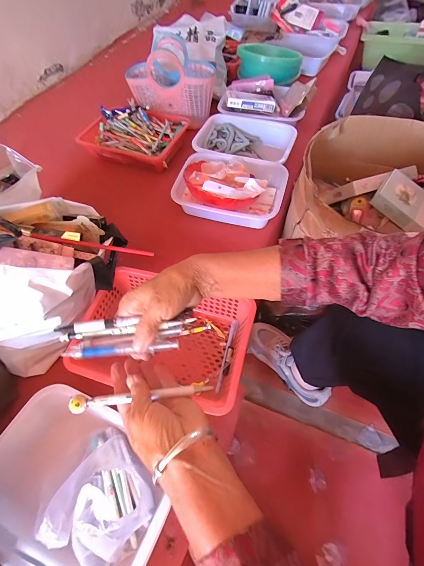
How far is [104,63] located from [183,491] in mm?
1867

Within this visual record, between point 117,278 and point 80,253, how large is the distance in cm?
10.5

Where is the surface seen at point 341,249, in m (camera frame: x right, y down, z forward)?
(0.138, -0.036, 0.306)

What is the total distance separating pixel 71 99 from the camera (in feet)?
4.420

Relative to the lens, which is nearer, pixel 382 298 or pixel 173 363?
pixel 382 298

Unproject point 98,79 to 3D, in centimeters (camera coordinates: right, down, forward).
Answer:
(-57.2, -102.4, 145.7)

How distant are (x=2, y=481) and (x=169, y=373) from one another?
12.04 inches

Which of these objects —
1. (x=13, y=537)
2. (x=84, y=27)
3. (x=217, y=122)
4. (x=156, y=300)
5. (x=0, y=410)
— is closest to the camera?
(x=156, y=300)

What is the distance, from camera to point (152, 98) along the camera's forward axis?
3.177ft

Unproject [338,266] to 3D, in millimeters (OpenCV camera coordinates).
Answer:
(135, -18, 307)

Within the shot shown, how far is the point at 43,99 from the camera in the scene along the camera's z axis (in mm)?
1298

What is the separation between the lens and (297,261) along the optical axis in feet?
1.028

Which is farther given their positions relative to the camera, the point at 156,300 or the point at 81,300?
the point at 81,300

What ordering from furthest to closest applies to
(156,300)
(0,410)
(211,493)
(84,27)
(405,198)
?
(84,27) > (405,198) > (0,410) > (156,300) > (211,493)

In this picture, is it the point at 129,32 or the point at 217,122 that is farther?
the point at 129,32

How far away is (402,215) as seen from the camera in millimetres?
647

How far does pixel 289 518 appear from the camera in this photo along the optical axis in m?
0.589

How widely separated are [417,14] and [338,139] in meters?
1.858

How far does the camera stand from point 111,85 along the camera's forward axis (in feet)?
4.909

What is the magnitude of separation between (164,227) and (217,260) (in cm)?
54.6

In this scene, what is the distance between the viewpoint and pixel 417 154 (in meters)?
0.765

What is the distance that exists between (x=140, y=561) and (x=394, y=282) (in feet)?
1.637

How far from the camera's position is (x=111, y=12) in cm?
147.6
